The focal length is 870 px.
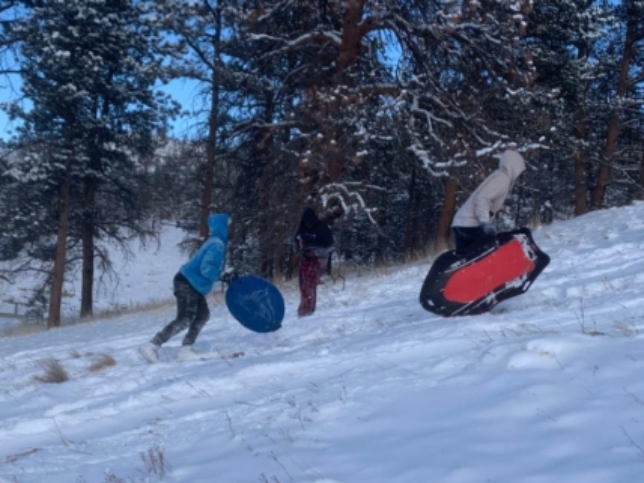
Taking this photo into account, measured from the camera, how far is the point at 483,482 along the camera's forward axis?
3.82m

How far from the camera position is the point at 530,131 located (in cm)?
1845

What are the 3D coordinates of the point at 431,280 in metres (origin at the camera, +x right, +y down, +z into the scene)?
(1.06, 0.38, 8.62)

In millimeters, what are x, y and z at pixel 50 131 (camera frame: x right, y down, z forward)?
(-6588, -2667, 20795)

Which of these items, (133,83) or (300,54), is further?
(133,83)

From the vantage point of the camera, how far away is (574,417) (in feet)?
14.8

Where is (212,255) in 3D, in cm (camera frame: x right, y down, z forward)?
(-111, 14, 881)

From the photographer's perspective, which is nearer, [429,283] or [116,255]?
[429,283]

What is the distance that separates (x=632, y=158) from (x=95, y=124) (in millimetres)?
16617

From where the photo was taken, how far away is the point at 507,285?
28.4 ft

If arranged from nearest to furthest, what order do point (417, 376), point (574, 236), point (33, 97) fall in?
point (417, 376), point (574, 236), point (33, 97)

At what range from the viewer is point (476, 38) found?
1656cm

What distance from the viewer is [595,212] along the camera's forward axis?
1851cm

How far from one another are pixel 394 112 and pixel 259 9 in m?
3.25

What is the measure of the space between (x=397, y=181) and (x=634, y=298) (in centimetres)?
1461

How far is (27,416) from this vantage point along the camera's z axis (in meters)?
7.10

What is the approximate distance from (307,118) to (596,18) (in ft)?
35.9

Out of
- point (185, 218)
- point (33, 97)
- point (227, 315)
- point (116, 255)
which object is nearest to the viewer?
point (227, 315)

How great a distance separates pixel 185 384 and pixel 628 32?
22.0 metres

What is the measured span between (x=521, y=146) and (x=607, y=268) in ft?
19.8

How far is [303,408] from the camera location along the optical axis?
5.62 metres

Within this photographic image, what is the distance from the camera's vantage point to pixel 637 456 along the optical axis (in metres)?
3.86

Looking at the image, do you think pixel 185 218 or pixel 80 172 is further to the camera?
pixel 185 218
